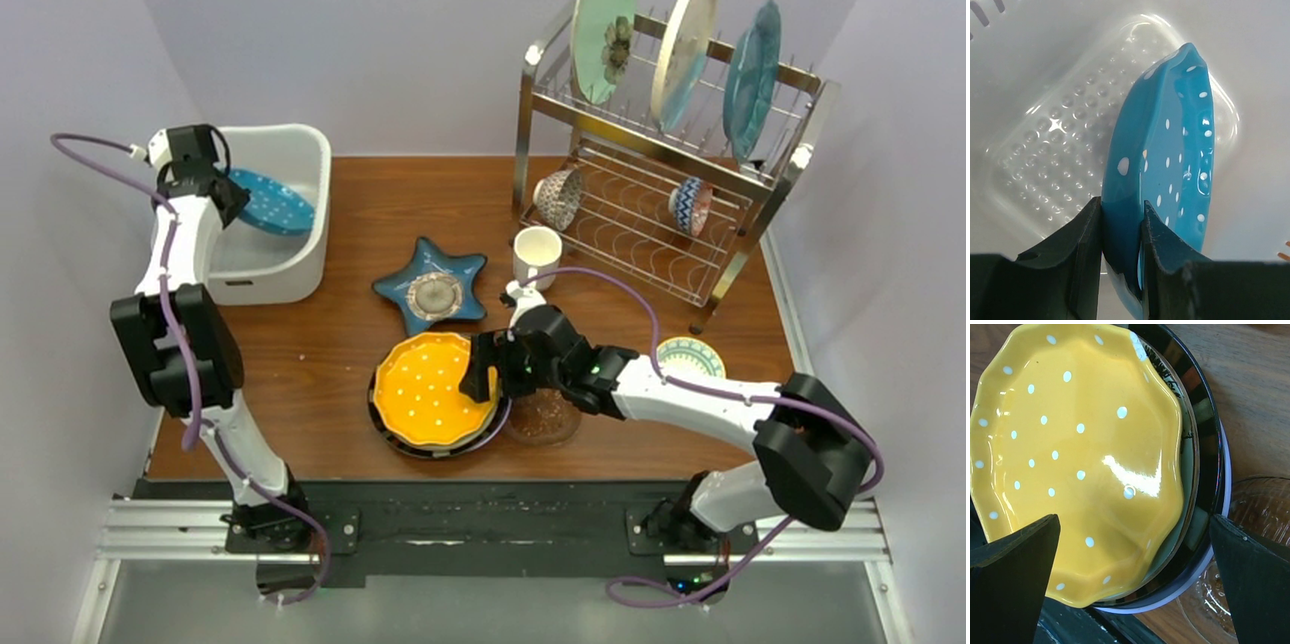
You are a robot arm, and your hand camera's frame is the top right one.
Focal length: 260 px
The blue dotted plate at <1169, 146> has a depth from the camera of 0.206 meters.
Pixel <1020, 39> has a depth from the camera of 0.180 meters.
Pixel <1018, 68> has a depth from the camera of 0.210 meters.
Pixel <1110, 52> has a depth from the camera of 0.289 meters.
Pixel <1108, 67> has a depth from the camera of 0.291 meters.
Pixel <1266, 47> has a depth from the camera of 0.246 meters.
